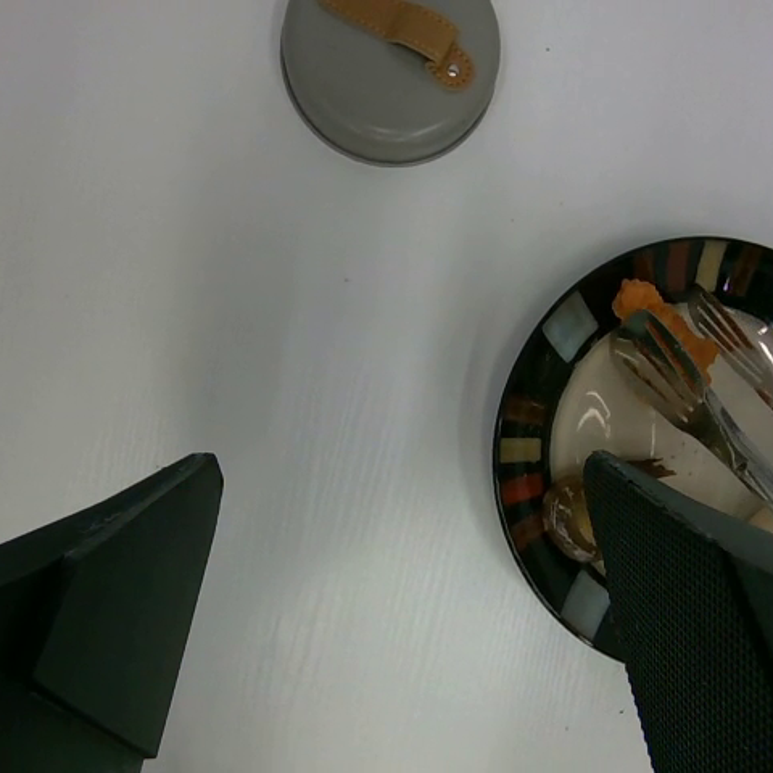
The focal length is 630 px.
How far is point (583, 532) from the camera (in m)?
0.31
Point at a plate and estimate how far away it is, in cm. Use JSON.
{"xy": [522, 467], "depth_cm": 31.0}
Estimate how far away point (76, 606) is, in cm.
8.6
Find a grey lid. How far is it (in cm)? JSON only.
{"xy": [388, 73], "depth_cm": 29.9}
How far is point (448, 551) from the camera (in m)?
0.33
